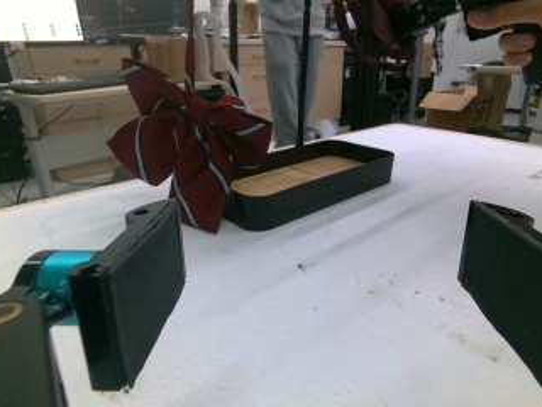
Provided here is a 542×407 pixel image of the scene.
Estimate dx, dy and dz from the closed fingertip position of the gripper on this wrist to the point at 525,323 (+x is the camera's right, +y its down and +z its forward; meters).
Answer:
(0.040, 0.018, -0.037)

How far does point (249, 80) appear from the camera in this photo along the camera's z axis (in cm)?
291.7

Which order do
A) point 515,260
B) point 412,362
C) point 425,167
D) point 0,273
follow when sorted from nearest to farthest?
1. point 515,260
2. point 412,362
3. point 0,273
4. point 425,167

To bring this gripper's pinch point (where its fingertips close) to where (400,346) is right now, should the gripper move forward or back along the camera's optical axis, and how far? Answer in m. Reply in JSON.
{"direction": "forward", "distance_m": 0.066}

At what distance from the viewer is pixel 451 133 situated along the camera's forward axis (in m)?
0.618

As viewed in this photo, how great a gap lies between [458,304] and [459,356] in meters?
0.042

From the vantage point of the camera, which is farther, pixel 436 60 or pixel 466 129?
pixel 436 60

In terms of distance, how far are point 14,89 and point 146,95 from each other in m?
1.266

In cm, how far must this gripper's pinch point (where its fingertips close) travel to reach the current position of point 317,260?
14.8

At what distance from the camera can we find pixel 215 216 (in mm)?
296

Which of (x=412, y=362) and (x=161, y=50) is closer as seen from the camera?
(x=412, y=362)

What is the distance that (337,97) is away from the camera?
11.662 ft

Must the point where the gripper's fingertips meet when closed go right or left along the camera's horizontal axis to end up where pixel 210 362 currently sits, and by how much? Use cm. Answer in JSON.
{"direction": "left", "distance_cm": 4.3}

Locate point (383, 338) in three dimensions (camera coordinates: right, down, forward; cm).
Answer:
(5.8, 6.9, 18.5)

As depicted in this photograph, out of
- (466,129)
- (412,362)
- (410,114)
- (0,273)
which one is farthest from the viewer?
(410,114)

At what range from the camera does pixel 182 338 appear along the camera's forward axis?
0.623 feet

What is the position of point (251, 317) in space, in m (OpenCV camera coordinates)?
(-0.011, 0.063, 0.203)

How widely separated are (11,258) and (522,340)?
305 mm

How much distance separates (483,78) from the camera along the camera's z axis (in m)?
2.058

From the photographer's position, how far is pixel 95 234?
0.980 ft

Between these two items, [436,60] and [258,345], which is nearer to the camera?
[258,345]

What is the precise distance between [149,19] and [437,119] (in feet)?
5.429

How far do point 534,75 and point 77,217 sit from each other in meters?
0.429

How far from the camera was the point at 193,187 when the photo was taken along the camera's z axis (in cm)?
30.3

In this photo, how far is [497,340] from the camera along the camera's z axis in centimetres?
18.1

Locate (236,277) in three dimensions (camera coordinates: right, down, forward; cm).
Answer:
(-2.2, 4.8, 23.8)

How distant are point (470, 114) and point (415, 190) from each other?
2.054 metres
